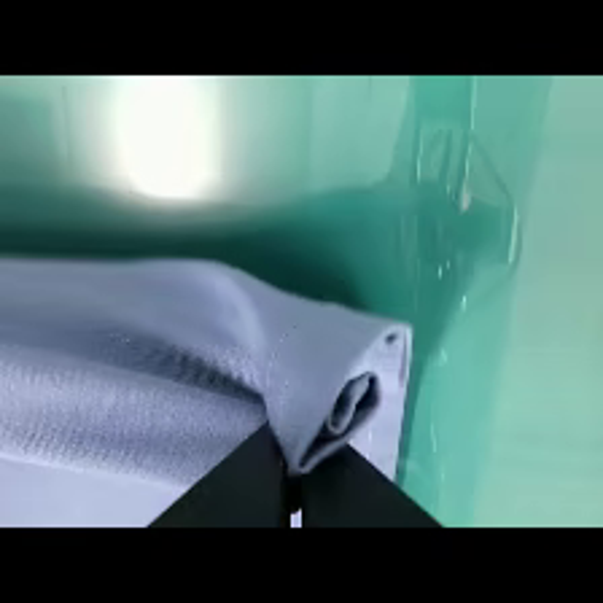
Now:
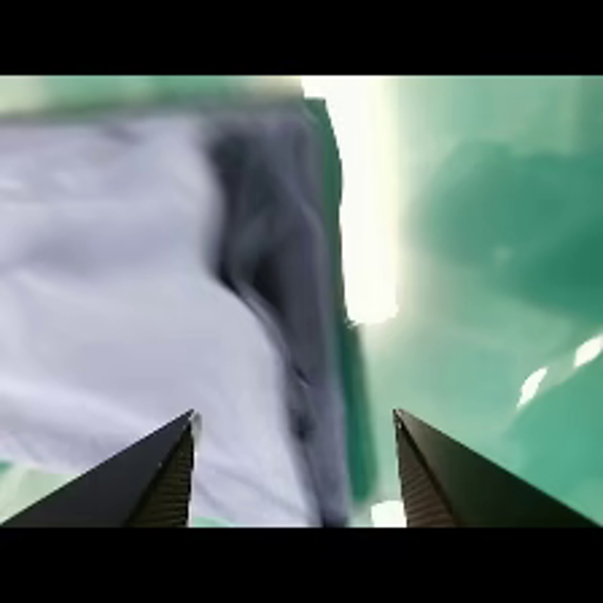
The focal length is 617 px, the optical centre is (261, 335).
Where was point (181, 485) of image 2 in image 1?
on the gripper
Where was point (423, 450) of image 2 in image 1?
on the gripper
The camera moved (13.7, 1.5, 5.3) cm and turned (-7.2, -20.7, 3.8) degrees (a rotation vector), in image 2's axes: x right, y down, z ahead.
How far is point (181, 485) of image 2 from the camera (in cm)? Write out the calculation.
In image 1: it moves with the camera, so can't triangulate
Depth ≈ 15.1 cm
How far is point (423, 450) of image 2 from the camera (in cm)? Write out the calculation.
In image 1: it moves with the camera, so can't triangulate
Depth ≈ 13.7 cm
